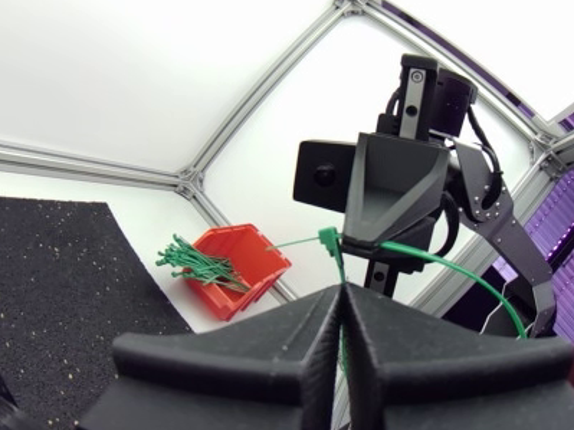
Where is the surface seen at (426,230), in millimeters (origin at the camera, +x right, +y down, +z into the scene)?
(82, 10, 180)

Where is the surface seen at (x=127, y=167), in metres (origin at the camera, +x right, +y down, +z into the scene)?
(-0.400, -0.112, 0.736)

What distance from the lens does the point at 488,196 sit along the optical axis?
251 mm

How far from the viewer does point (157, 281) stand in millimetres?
575

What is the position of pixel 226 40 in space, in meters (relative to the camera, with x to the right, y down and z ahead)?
(-0.158, -0.409, 0.692)

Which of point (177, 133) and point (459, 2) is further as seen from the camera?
point (177, 133)

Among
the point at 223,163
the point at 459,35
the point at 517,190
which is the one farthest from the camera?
the point at 223,163

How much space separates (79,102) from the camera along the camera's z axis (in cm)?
52.4

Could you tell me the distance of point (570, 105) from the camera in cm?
45.0

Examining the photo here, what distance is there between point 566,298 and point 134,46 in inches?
121.39

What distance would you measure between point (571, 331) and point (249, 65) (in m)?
3.035

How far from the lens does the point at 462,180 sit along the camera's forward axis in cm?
24.6

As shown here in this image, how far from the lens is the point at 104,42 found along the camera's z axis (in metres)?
0.468

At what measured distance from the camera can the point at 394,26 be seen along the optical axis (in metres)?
0.751

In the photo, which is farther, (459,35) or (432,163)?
(459,35)

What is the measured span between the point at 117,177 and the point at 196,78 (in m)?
0.301

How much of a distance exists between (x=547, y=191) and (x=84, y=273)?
975 millimetres

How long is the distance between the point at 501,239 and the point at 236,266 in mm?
619

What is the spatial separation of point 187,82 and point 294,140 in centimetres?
33.0

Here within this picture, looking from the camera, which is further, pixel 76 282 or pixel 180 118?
pixel 180 118

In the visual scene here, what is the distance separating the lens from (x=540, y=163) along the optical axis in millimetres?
609

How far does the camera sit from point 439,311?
0.710m

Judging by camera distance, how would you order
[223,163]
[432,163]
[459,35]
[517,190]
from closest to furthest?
[432,163] → [459,35] → [517,190] → [223,163]
